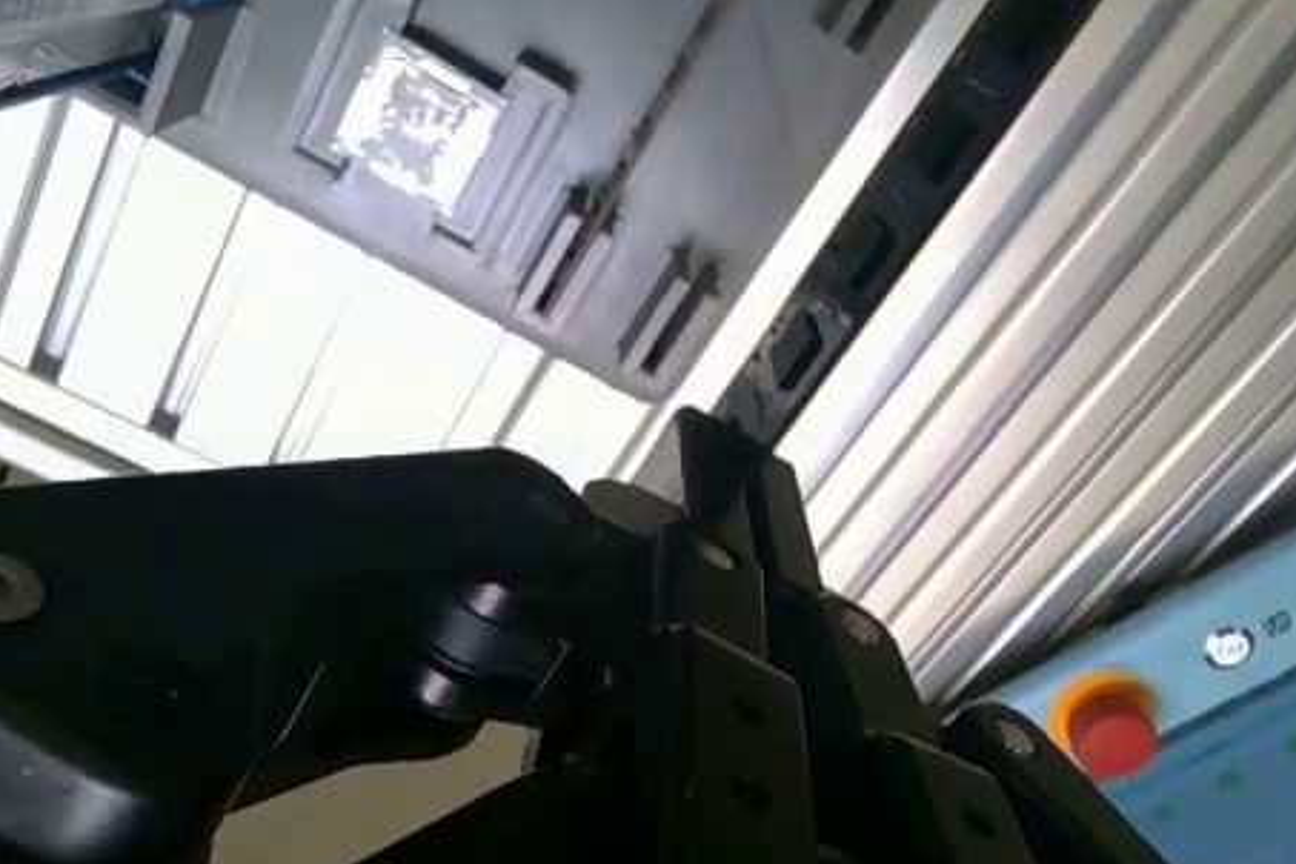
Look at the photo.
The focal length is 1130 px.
dist the square silver processor chip @ (416, 124) to the red button @ (1111, 725), in cm? Answer in JSON. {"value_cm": 29.3}
How wide does the square silver processor chip @ (416, 124) measure, in cm? Answer in JSON. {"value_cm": 3.8}
Can you tell me which is farther away, the square silver processor chip @ (416, 124) or the red button @ (1111, 725)? Answer in JSON. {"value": "red button"}
